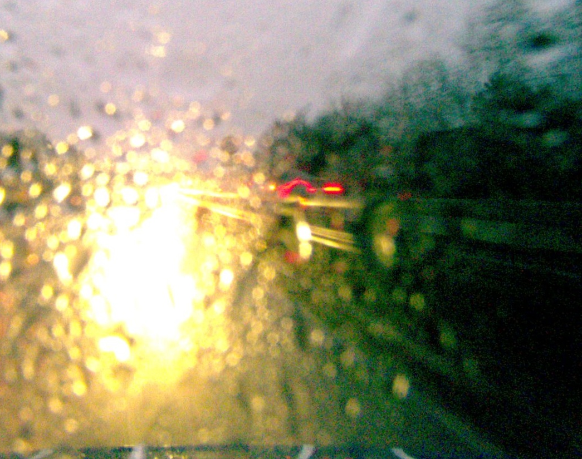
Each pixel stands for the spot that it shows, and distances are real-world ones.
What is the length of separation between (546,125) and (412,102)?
1149 cm

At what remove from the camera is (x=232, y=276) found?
30.7 ft

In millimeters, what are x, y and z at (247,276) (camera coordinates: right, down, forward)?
(-859, 854, 9395)

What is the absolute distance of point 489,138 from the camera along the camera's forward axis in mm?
39922

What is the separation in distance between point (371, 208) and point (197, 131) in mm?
12549

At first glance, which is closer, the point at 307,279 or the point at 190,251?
the point at 307,279

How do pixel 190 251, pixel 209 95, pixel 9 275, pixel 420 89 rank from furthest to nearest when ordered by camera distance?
pixel 420 89, pixel 209 95, pixel 190 251, pixel 9 275

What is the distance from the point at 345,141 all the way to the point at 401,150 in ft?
33.4

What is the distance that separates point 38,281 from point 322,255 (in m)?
5.72

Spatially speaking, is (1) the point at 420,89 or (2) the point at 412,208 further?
(1) the point at 420,89

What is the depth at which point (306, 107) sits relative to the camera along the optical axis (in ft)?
264

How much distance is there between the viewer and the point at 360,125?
57.9m

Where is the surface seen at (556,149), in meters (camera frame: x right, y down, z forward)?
(13.01, -4.31, 31.62)

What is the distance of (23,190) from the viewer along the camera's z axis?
206 ft

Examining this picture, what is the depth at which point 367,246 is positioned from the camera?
7.93 meters

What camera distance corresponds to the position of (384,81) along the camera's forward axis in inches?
1865

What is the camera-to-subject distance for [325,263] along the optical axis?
10.0m

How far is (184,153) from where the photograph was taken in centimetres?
1950

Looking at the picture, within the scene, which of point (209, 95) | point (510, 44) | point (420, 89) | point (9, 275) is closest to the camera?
point (9, 275)

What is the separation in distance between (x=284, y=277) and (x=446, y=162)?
35.4m

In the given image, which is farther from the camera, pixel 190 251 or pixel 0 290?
pixel 190 251

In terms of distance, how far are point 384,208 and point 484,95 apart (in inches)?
1359

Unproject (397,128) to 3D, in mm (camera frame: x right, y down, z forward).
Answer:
(8662, -9173, 49707)
